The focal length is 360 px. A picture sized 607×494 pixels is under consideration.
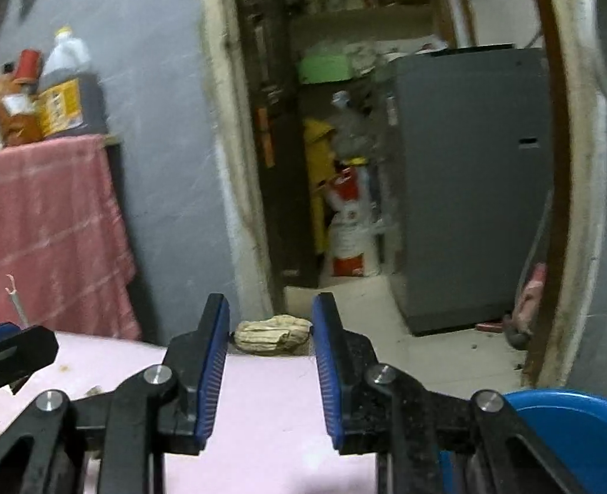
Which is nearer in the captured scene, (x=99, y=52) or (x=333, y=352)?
(x=333, y=352)

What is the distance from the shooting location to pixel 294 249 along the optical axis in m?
1.55

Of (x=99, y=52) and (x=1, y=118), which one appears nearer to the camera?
(x=1, y=118)

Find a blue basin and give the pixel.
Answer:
(597, 460)

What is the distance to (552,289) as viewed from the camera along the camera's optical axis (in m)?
0.72

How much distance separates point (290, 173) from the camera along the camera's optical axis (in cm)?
144.3

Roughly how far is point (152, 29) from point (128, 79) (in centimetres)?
11.1

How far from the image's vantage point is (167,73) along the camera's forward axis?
587mm

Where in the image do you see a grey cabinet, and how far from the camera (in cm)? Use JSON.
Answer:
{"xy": [468, 183], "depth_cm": 94.0}

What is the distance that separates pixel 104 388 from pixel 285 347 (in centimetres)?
26.1

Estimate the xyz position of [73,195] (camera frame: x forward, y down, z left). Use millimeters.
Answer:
(501, -78, 373)

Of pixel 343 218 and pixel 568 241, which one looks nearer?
pixel 568 241

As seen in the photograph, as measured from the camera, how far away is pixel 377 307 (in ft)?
4.46

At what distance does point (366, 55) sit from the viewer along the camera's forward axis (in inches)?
64.22

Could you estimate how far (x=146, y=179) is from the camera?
2.178 feet

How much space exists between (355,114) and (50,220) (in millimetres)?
1358

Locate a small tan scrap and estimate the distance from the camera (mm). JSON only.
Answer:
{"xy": [274, 337], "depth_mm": 121}

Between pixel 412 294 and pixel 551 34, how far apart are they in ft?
2.70

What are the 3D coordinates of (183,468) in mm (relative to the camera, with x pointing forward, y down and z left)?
(203, 154, 76)

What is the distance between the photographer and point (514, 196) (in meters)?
0.94
